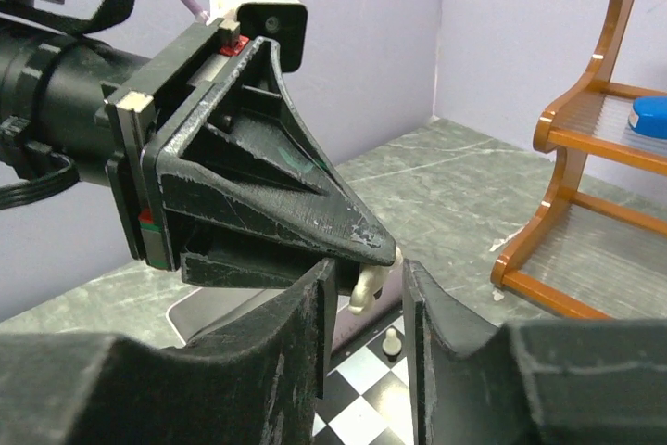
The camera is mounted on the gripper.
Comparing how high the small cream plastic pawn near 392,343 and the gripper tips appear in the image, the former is lower.
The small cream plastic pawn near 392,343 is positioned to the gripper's right.
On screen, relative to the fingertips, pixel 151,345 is lower.
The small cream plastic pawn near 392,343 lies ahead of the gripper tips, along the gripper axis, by 2.3 in.
